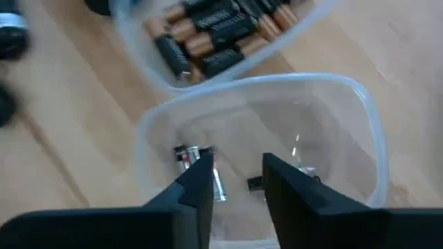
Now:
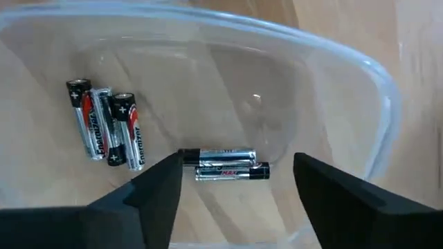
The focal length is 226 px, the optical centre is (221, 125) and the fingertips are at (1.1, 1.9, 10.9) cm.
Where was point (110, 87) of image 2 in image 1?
[197, 145]
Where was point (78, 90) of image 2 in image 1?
[180, 149]
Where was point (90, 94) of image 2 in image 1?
[186, 151]
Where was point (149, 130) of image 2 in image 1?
[225, 169]
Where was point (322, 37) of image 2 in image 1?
[315, 74]
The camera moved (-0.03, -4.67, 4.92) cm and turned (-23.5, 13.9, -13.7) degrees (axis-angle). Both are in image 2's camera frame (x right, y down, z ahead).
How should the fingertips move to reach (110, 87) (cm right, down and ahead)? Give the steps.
In image 1: (197, 145)
Lens distortion: small
With the camera's turn undone = (197, 145) rotated by (23.5, -13.9, 13.7) degrees = (143, 34)
Disparity in y = 34 − 87 = -53 px
Pixels from centre = 34 − 125 = -91 px
Depth = (focal length × move down − pixels from centre × move ahead) ÷ disparity = (226 × (-4.67) − (-91) × 4.92) ÷ (-53) = (-1055.42 − (-447.72)) ÷ (-53) = -607.7 ÷ (-53) = 11.5 cm
Right of the camera = (x − centre x) × depth ÷ focal length = (110 − 221) × 11.5 ÷ 226 = -5.6 cm
Down from the camera = (y − centre y) × depth ÷ focal length = (87 − 125) × 11.5 ÷ 226 = -1.9 cm
From the fingertips = (right, down, depth) − fingertips = (-5.6, -1.9, 11.5) − (1.1, 1.9, 10.9) = (-6.7, -3.8, 0.6) cm
Between the fingers? no
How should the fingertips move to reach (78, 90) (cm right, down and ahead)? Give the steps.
In image 1: (180, 149)
Lens distortion: small
With the camera's turn undone = (180, 149) rotated by (23.5, -13.9, 13.7) degrees = (122, 33)
Disparity in y = 33 − 90 = -57 px
Pixels from centre = 33 − 125 = -92 px
Depth = (focal length × move down − pixels from centre × move ahead) ÷ disparity = (226 × (-4.67) − (-92) × 4.92) ÷ (-57) = (-1055.42 − (-452.64)) ÷ (-57) = -602.78 ÷ (-57) = 10.6 cm
Right of the camera = (x − centre x) × depth ÷ focal length = (78 − 221) × 10.6 ÷ 226 = -6.7 cm
Down from the camera = (y − centre y) × depth ÷ focal length = (90 − 125) × 10.6 ÷ 226 = -1.6 cm
From the fingertips = (right, down, depth) − fingertips = (-6.7, -1.6, 10.6) − (1.1, 1.9, 10.9) = (-7.8, -3.5, -0.3) cm
Between the fingers? no
